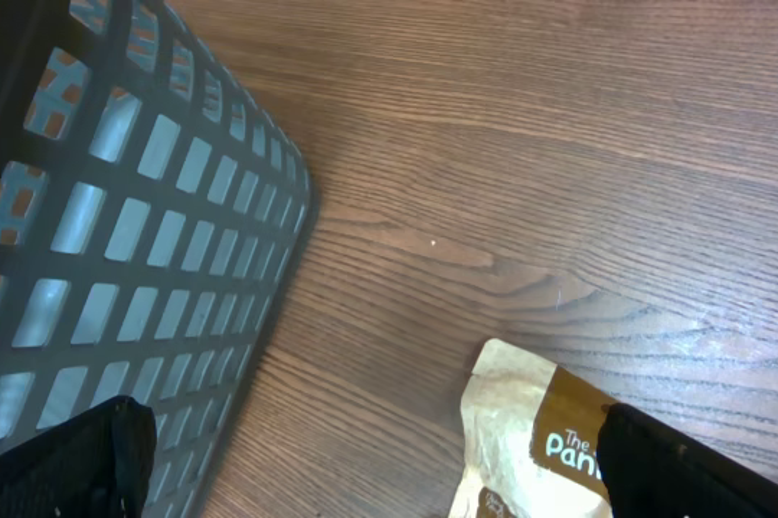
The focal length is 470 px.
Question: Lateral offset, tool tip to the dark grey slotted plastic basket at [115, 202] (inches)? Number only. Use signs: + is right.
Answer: -3.8

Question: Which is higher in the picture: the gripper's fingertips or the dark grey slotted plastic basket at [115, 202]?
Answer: the dark grey slotted plastic basket at [115, 202]

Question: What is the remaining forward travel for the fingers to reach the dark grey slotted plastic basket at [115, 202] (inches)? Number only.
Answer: 3.8

